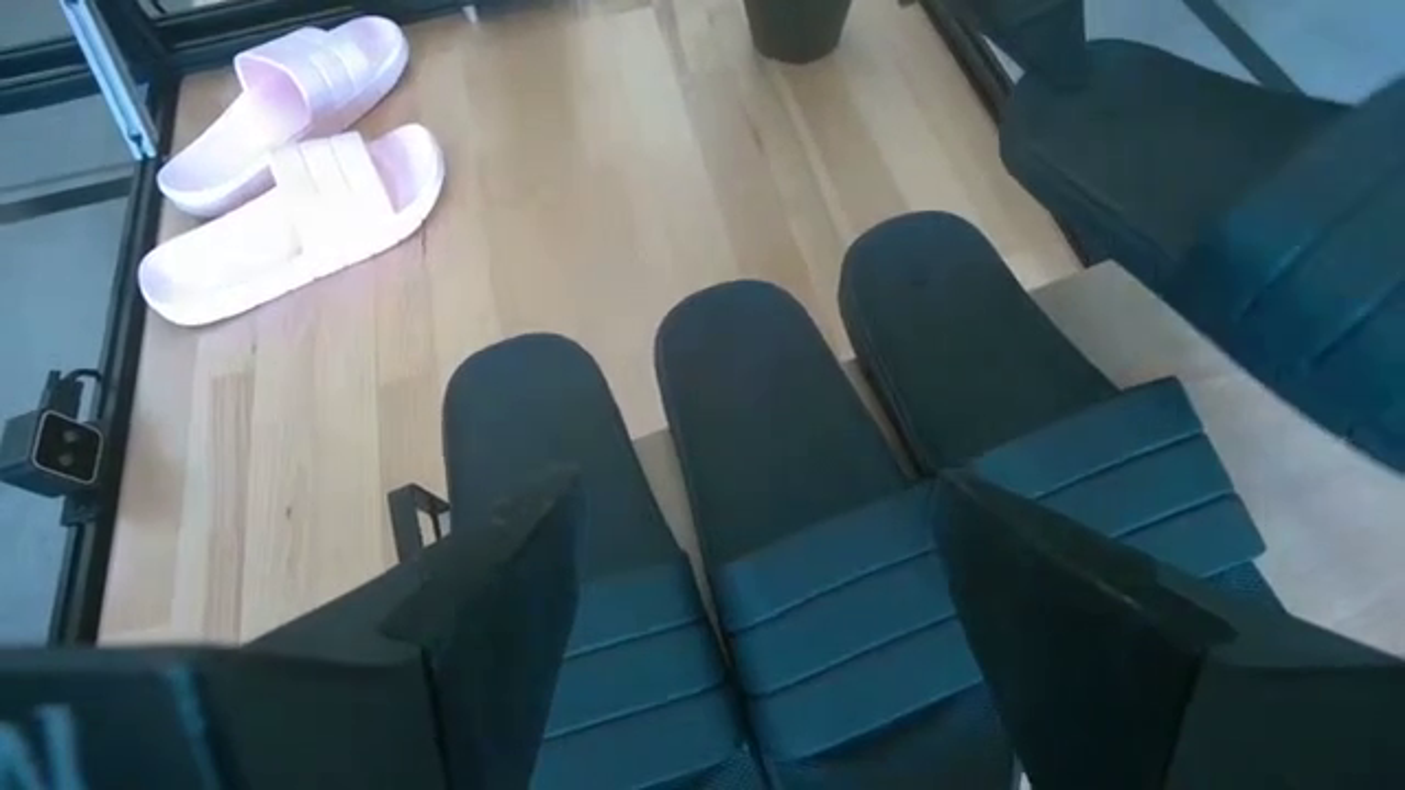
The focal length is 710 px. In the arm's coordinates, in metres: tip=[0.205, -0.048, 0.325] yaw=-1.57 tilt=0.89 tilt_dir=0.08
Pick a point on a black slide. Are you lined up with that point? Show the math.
Black slide: at (646, 731)
Where the gripper would land, going straight down: (777, 660)
Error right in the image ≈ -0.038 m
Error up in the image ≈ -0.022 m
Image right, in the arm's axes = (cos(yaw), sin(yaw)) = (cos(-1.57), sin(-1.57)) = (0.001, -1.000)
Image up, in the arm's axes = (-sin(yaw), cos(yaw)) = (1.000, 0.001)
Move = error right * image right + error up * image up = -0.038 * (0.001, -1.000) + (-0.022) * (1.000, 0.001) = (-0.022, 0.038) m
New position = tip + move = (0.205, -0.048) + (-0.022, 0.038) = (0.183, -0.010) m
Length of the move = sqrt((-0.022)^2 + 0.038^2) = 0.044 m
Lined up (within 0.02 m)? 0.044 >= 0.02, so no
